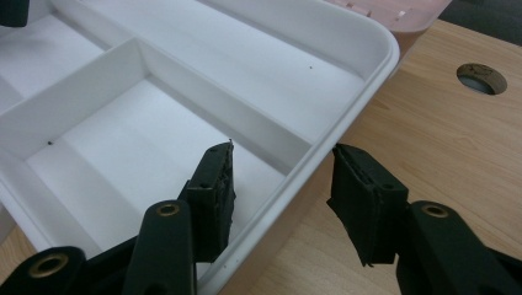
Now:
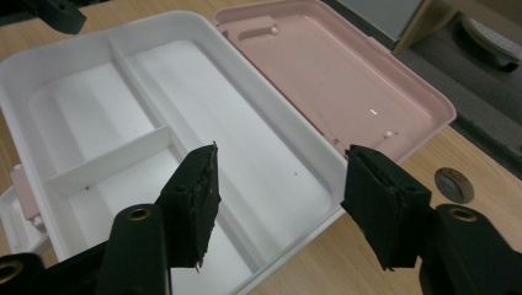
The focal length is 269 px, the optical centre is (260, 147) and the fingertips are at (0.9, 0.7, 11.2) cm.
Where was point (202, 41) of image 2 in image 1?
out of view
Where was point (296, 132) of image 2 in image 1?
[299, 22]
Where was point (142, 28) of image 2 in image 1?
out of view
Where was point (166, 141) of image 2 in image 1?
[139, 68]
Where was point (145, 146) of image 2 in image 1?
[108, 77]
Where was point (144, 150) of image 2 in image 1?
[109, 83]
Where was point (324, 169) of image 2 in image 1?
[345, 52]
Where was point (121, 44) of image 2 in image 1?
out of view
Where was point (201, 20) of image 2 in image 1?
out of view
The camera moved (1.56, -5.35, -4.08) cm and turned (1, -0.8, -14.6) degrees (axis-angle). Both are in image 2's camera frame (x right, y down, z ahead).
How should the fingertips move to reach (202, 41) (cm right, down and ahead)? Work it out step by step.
Match in image 1: out of view, so can't triangulate
Estimated depth: about 25.1 cm
Right of the camera = (x - centre x) * depth / focal length = (202 - 260) * 25.1 / 269 = -5.4 cm
Down from the camera = (y - centre y) * depth / focal length = (41 - 147) * 25.1 / 269 = -9.9 cm
Offset = (right, down, depth) - fingertips = (-5.4, -9.9, 25.1) - (0.9, 0.7, 11.2) = (-6.3, -10.6, 13.9) cm
If I closed now, would that point be between the fingertips? no
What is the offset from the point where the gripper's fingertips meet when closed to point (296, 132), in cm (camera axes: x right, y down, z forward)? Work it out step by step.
Match in image 1: (299, 22)
Lens distortion: small
Without the rotation = (299, 22) rotated by (-1, 0.8, 14.6) degrees = (332, 41)
Disparity in y = 41 - 132 = -91 px
Pixels from centre = 41 - 147 = -106 px
Depth = (focal length * move down - pixels from centre * move ahead) / disparity = (269 * (-5.35) - (-106) * (-4.08)) / (-91) = (-1439.15 - 432.48) / (-91) = -1871.63 / (-91) = 20.6 cm
Right of the camera = (x - centre x) * depth / focal length = (296 - 260) * 20.6 / 269 = 2.8 cm
Down from the camera = (y - centre y) * depth / focal length = (132 - 147) * 20.6 / 269 = -1.1 cm
Offset = (right, down, depth) - fingertips = (2.8, -1.1, 20.6) - (0.9, 0.7, 11.2) = (1.9, -1.8, 9.4) cm
If I closed now, would that point be between the fingertips? no
